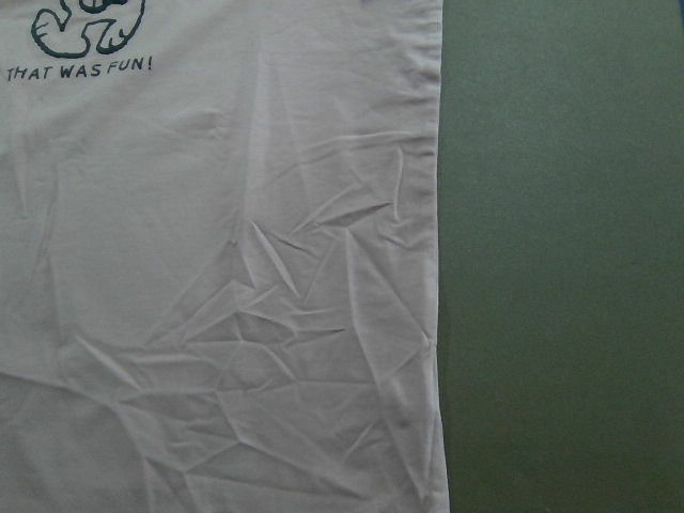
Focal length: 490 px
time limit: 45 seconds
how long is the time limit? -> the time limit is 45 seconds.
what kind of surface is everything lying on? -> it's lying on a plain, dark green surface.
Could you check if the spot at (x=556, y=267) is closer to the camera than 0.2 m? -> No
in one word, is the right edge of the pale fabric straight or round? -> straight
Depth estimate for the point at (x=353, y=450), please. In m, please. -> About 0.243 m
i need the depth for the point at (x=413, y=210)
In m, please. -> About 0.275 m
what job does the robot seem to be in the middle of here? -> handling or flattening cloth
